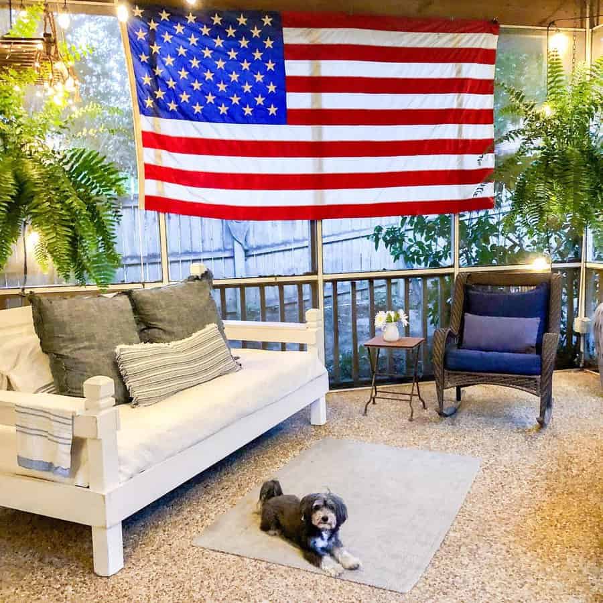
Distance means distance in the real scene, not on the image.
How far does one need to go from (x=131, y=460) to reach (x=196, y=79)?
271cm

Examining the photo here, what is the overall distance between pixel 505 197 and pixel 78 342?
11.3 ft

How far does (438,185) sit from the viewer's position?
4.68 metres

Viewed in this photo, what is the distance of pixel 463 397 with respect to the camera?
4.50 m

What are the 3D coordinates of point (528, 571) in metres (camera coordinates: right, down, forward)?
(0.82, 0.97, 2.29)

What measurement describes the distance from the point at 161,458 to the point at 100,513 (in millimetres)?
356

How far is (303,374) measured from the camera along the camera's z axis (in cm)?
373

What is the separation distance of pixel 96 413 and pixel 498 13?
13.8 ft

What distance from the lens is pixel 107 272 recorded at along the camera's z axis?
3.00 metres

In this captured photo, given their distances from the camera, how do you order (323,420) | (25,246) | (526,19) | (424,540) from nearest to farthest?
(424,540), (25,246), (323,420), (526,19)

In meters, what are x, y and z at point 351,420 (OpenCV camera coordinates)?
(0.32, 0.76, 4.07)

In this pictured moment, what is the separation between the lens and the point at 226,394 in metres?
3.06

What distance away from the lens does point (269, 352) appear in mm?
4008

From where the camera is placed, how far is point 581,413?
4090 mm

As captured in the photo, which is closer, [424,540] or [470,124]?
[424,540]

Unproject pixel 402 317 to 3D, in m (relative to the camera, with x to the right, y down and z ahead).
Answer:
(0.67, 0.11, 4.25)

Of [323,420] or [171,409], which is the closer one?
[171,409]

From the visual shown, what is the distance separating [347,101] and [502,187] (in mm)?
1420

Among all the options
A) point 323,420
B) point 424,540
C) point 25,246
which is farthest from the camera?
point 323,420

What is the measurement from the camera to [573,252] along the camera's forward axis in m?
5.13

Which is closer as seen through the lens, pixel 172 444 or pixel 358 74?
pixel 172 444

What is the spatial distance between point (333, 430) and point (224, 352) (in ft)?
3.01

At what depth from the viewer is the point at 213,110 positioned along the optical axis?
13.9 ft
